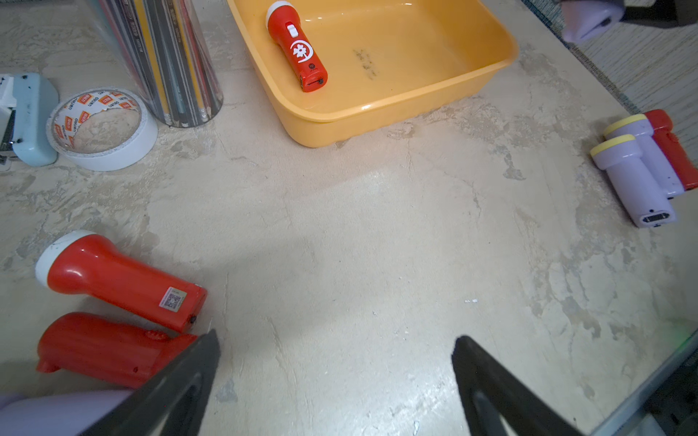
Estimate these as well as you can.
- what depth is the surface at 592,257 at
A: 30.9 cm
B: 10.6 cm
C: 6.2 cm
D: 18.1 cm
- A
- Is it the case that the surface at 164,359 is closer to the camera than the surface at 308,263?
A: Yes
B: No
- A
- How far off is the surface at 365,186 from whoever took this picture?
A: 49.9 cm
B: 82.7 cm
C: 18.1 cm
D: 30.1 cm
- D
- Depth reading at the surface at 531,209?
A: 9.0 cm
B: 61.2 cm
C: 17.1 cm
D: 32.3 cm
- D
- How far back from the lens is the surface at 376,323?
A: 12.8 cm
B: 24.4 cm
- B
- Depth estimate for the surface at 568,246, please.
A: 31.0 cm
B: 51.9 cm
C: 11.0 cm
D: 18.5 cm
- A
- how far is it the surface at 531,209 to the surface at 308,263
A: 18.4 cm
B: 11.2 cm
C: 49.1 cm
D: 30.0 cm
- D
